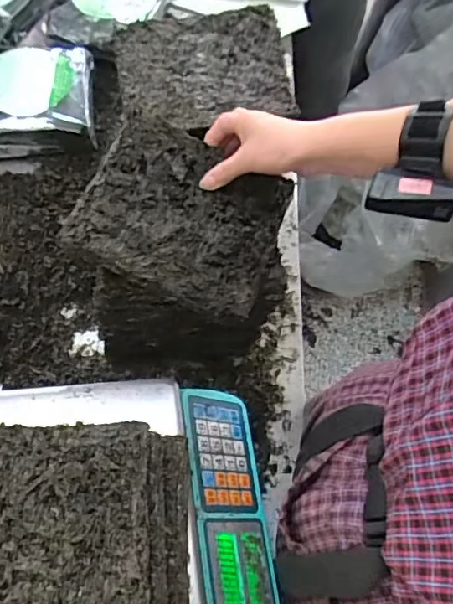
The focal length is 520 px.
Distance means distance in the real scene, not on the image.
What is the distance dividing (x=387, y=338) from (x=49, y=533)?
1.424 metres

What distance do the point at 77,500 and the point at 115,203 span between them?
0.290 metres

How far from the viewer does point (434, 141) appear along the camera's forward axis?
18.75 inches

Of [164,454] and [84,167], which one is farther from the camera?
[84,167]

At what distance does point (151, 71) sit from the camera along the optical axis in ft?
2.167

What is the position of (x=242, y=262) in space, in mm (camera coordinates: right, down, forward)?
(13, -37, 547)

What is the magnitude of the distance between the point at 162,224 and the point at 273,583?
379mm

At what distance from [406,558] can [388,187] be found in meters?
0.300

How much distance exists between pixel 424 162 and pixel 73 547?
0.436m

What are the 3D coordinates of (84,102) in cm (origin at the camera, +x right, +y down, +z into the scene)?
(-23.8, -32.5, 87.5)

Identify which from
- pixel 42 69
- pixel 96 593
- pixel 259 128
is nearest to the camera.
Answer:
pixel 96 593

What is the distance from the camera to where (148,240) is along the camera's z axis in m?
0.526

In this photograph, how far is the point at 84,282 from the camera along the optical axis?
0.755 meters

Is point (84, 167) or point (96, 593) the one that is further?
point (84, 167)

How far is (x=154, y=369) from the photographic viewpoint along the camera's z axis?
28.39 inches

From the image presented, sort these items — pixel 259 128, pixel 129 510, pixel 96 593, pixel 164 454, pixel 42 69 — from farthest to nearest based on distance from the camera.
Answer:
1. pixel 42 69
2. pixel 259 128
3. pixel 164 454
4. pixel 129 510
5. pixel 96 593

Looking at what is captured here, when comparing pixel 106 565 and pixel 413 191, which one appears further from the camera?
pixel 413 191

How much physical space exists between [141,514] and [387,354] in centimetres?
136.0

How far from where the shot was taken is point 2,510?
40.2 centimetres

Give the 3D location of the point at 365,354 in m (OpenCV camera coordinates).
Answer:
(0.407, 0.169, 1.650)

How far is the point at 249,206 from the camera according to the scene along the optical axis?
0.575 meters

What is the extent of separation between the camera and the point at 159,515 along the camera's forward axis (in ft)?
1.449

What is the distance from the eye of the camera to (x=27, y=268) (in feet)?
2.430
